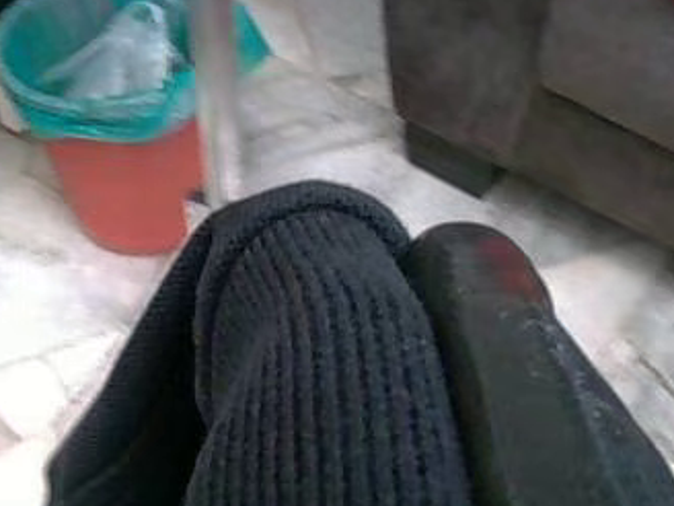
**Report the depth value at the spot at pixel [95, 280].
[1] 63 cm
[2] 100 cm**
[2] 100 cm

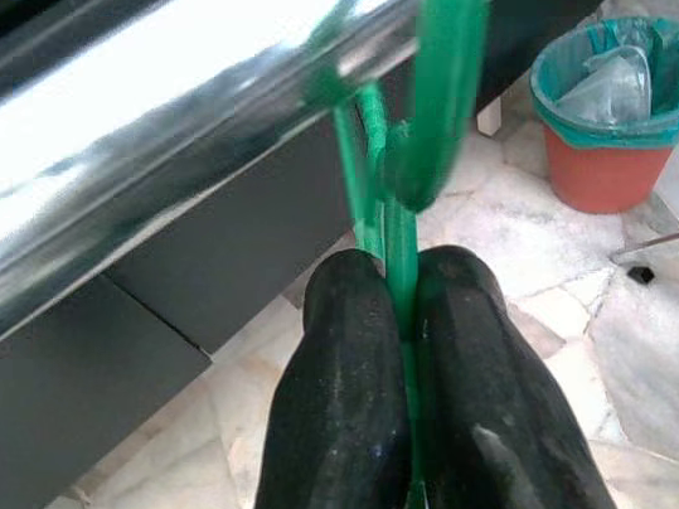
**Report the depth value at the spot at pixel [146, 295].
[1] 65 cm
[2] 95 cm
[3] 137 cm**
[1] 65 cm

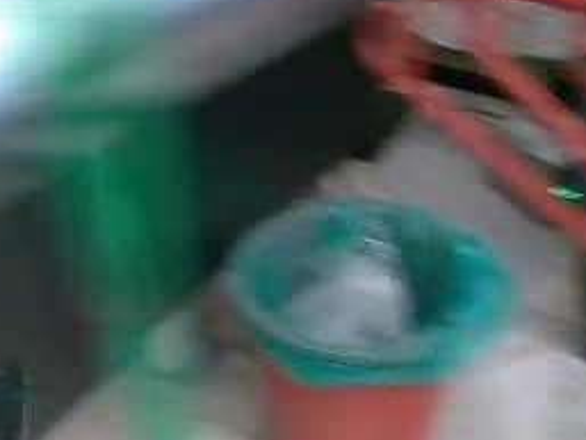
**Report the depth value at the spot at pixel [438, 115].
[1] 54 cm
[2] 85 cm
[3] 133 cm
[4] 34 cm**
[1] 54 cm

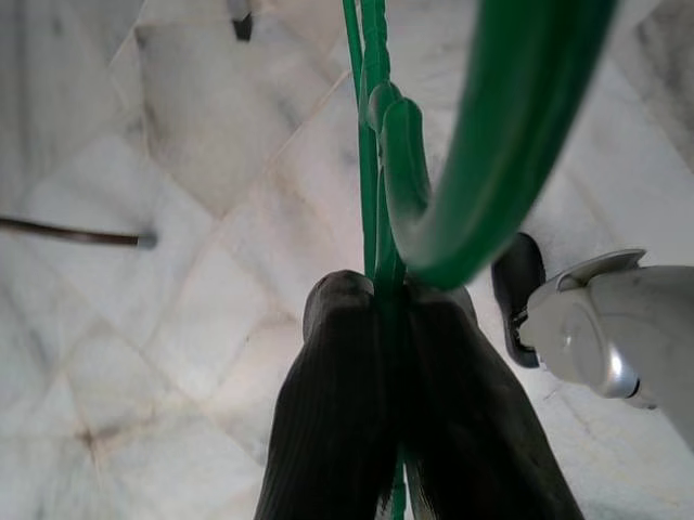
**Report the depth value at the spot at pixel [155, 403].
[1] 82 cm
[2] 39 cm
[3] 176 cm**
[1] 82 cm

